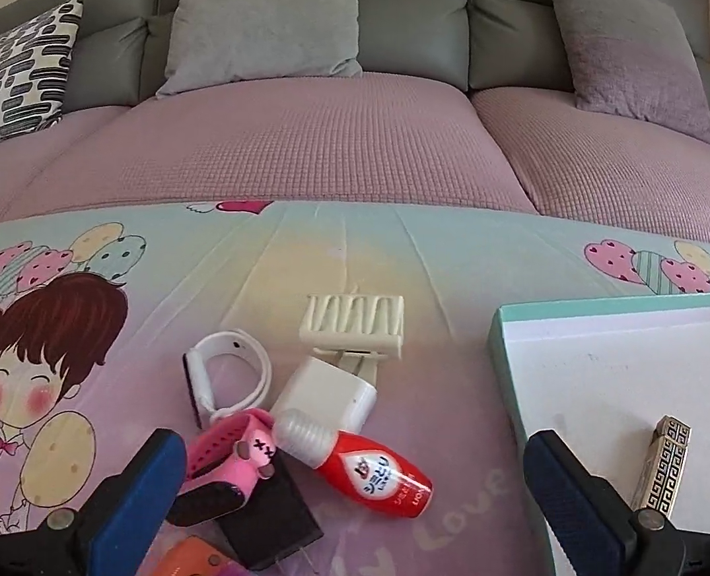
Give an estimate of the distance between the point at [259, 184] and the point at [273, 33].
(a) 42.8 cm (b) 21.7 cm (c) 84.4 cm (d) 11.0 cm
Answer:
a
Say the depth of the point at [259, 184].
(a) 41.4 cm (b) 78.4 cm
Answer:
a
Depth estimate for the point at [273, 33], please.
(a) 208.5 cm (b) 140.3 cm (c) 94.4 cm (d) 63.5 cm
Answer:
d
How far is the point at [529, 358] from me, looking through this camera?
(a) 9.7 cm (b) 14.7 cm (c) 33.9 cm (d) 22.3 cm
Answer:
d
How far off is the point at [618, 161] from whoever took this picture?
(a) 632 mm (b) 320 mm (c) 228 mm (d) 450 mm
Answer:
d
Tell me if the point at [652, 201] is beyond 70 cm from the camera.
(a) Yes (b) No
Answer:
b
